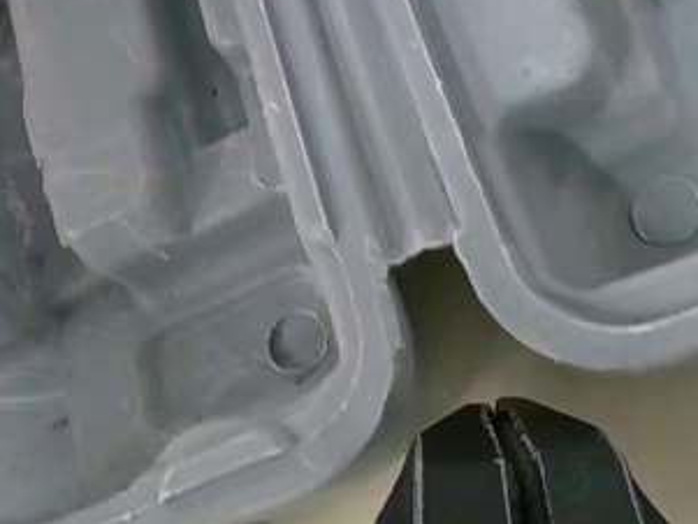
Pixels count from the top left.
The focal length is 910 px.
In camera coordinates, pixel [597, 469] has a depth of 0.077 meters.
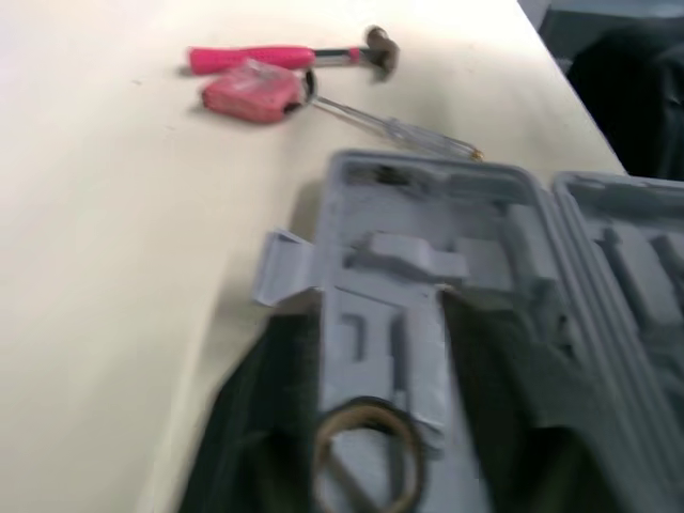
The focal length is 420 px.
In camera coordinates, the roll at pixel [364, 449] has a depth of 0.142 meters.
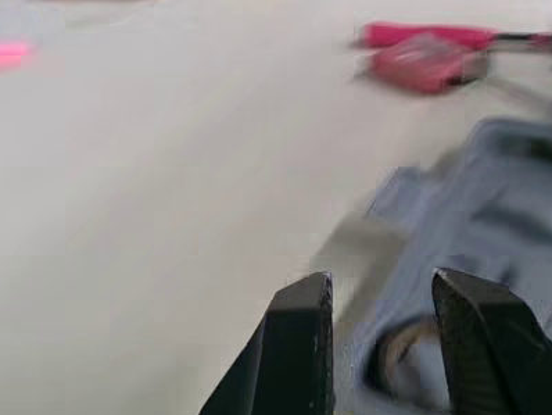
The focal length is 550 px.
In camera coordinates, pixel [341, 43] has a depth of 0.435 meters.
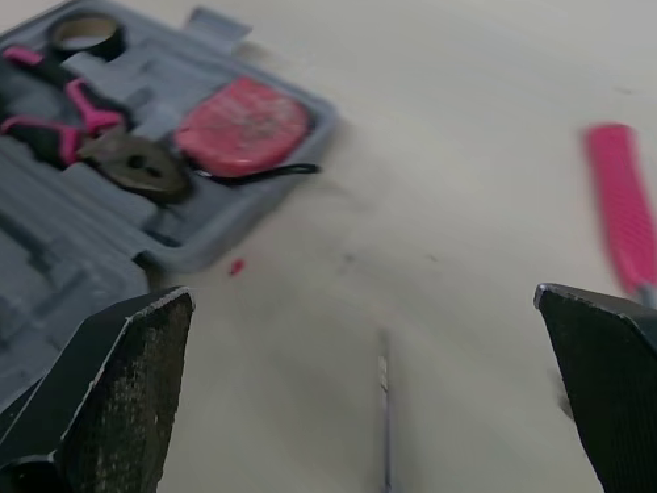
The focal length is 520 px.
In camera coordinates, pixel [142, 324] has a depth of 0.075 meters.
